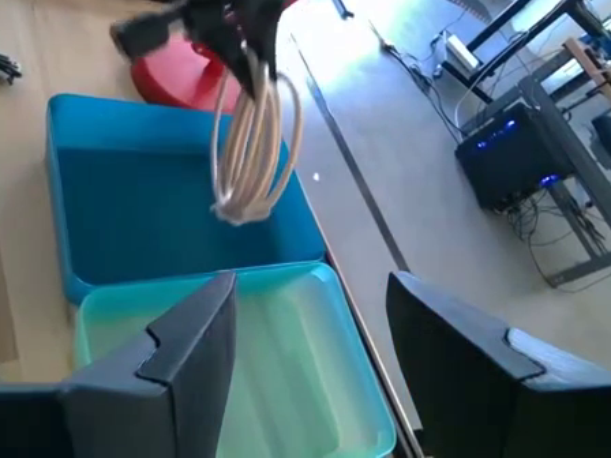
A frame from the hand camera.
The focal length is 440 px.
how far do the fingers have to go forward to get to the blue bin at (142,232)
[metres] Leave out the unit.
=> 0.310
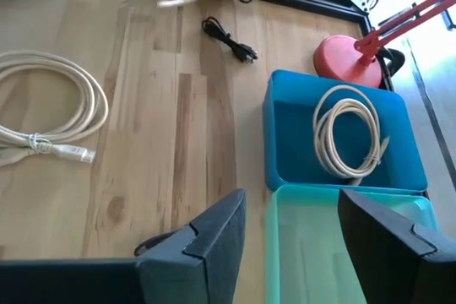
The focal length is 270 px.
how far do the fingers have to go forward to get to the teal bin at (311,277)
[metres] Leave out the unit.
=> 0.196
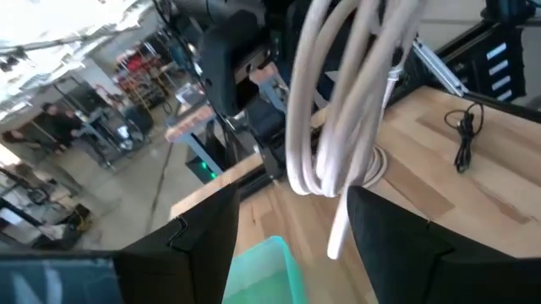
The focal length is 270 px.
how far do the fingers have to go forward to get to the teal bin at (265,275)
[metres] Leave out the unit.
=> 0.277
